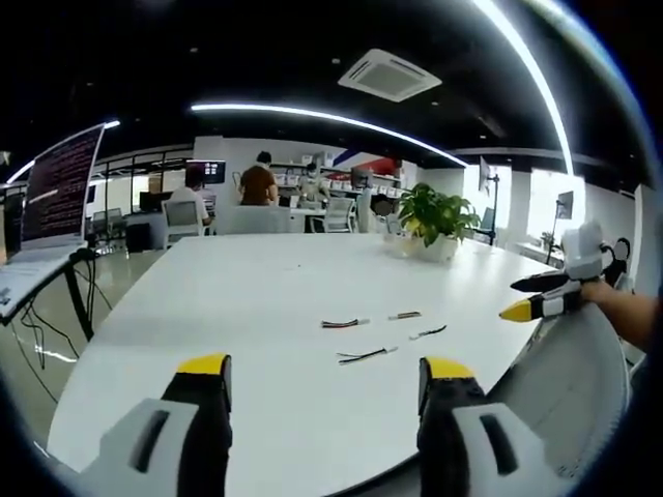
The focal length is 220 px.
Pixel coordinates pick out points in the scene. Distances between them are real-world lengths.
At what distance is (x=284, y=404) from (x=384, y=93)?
3475mm

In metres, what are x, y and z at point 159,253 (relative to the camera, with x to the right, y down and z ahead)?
(-3.094, -0.076, 3.115)

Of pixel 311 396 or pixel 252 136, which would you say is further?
pixel 252 136

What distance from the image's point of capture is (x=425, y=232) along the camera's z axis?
2.633 feet

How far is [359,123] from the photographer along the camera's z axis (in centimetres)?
426.3

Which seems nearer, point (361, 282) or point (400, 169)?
point (361, 282)

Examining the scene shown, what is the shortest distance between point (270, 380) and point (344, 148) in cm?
672.7

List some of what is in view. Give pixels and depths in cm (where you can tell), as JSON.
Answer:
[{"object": "potted plant", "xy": [434, 222], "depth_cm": 79.8}, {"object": "stand", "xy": [75, 295]}, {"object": "white table", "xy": [249, 300], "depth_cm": 44.1}]

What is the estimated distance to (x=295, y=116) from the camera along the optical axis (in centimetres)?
444.6

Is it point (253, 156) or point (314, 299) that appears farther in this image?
point (253, 156)

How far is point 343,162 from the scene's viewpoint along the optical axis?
6.172 m

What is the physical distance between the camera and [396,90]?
2255 mm

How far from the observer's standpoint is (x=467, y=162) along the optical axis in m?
4.964

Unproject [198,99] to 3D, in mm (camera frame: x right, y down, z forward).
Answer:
(-2550, -3088, 2867)

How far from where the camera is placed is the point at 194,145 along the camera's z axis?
177.70 inches

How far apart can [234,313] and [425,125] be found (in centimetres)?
533.5

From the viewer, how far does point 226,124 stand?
4.523 metres

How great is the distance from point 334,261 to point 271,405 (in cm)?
60.0
